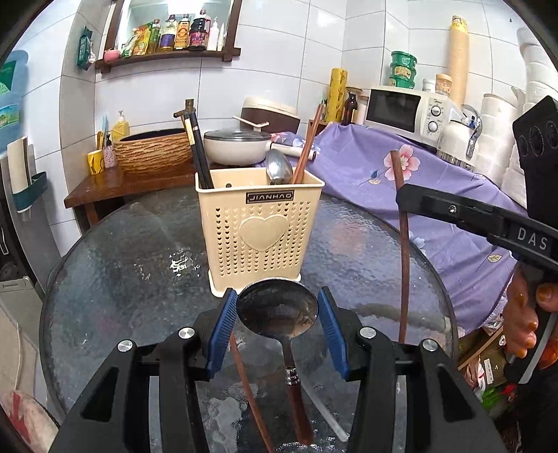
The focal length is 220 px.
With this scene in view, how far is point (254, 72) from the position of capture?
3.275 feet

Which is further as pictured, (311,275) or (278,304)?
(311,275)

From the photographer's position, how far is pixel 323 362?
0.210 metres

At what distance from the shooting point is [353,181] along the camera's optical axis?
2.696 ft

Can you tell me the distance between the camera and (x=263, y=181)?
28.7 centimetres

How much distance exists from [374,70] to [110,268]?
4.743 feet

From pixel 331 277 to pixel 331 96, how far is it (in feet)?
3.841

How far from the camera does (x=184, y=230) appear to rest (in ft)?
1.365

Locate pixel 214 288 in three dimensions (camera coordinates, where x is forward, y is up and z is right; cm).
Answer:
(28.2, -8.5, -8.9)

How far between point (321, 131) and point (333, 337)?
1352mm

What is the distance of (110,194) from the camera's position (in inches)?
23.53

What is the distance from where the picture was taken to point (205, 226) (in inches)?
8.75

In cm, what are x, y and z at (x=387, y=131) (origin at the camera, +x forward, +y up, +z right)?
(88.6, 46.8, 52.3)

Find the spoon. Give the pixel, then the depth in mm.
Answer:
[277, 309], 116 mm

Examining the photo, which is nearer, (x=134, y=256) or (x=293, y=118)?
(x=134, y=256)

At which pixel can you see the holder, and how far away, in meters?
(260, 231), 0.246 meters

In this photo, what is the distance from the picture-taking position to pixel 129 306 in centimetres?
23.7

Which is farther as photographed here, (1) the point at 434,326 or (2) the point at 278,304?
(1) the point at 434,326

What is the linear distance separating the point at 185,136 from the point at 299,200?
2.183 feet
